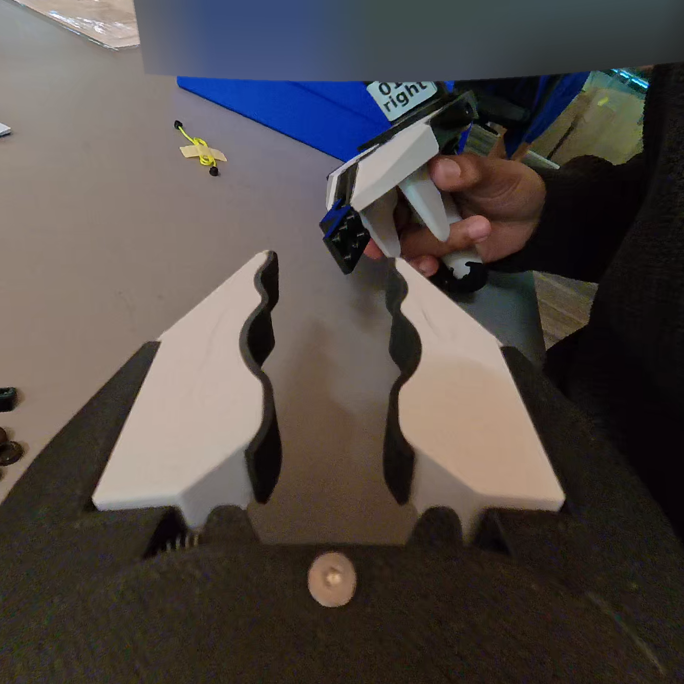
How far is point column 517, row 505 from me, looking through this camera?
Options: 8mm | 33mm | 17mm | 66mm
66mm
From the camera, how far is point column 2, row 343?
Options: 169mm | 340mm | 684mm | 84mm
169mm
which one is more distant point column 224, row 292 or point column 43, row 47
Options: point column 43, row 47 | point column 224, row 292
point column 43, row 47
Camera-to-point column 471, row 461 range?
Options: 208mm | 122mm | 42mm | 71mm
71mm
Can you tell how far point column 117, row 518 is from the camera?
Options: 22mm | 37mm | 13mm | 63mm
63mm
